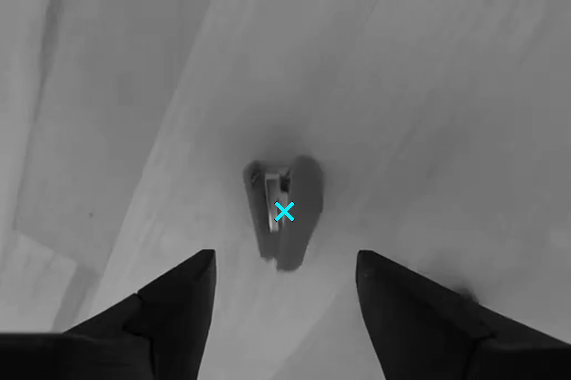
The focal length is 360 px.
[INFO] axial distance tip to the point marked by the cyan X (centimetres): 2.9
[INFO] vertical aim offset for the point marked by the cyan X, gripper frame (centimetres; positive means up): +0.7
